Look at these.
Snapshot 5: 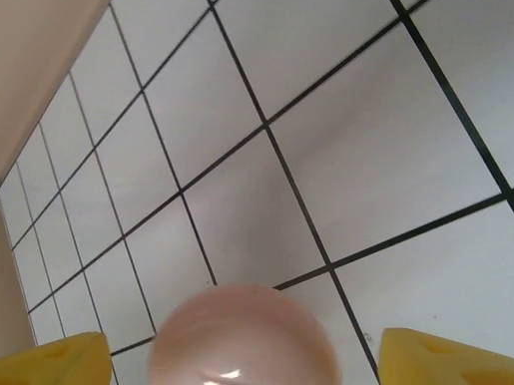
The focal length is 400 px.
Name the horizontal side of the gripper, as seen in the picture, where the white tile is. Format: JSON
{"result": "right"}

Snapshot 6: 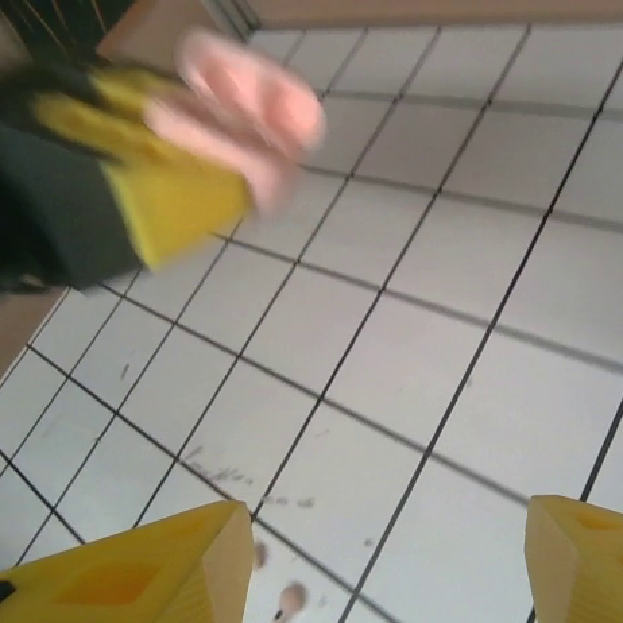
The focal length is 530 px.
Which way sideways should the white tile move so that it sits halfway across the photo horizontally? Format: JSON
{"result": "left"}

